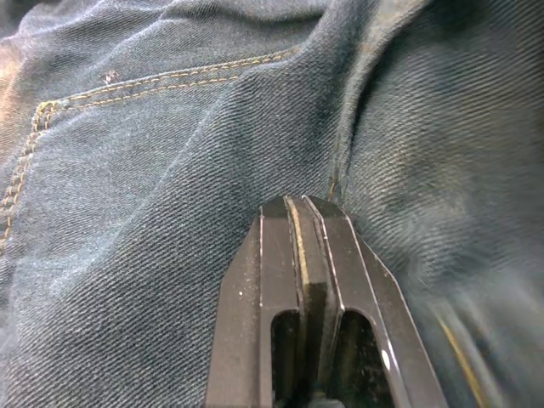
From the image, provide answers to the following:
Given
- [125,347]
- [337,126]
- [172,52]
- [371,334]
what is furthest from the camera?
[172,52]

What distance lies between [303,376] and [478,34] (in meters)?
0.089

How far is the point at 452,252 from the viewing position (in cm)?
7.7

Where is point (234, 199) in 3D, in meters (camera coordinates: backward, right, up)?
(-0.096, -0.010, 0.001)

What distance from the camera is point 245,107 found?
107 millimetres

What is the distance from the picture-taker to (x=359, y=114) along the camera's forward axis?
0.095 metres

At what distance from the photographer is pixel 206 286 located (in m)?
0.087

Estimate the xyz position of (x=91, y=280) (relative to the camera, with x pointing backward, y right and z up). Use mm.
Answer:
(-81, -44, -20)

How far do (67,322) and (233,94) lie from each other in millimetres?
80

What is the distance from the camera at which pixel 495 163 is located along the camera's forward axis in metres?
0.079

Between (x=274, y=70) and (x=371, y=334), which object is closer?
(x=371, y=334)

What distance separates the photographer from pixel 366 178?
0.288 ft

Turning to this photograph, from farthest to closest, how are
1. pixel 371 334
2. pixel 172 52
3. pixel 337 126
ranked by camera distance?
pixel 172 52 → pixel 337 126 → pixel 371 334

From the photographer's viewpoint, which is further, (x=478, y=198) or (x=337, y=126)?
(x=337, y=126)

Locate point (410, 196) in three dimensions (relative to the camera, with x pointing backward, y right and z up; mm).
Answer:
(-82, 35, 1)

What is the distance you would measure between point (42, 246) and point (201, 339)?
74mm

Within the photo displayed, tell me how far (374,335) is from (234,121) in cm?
7.6

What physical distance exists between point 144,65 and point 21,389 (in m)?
0.128

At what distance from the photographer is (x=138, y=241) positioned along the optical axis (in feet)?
0.279

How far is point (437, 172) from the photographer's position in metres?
0.081

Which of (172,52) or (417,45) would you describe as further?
(172,52)

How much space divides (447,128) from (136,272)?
8.4 centimetres

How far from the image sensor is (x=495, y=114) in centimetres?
7.9
